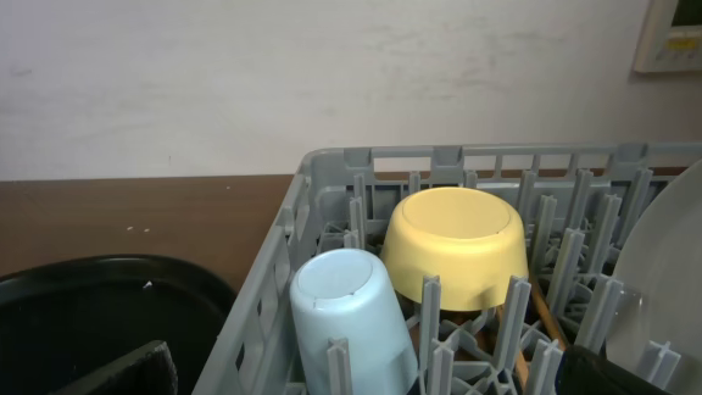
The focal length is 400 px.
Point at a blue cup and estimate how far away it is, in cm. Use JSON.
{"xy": [352, 329], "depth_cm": 21.2}
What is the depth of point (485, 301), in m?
0.278
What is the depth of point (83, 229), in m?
0.510
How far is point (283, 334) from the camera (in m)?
0.273
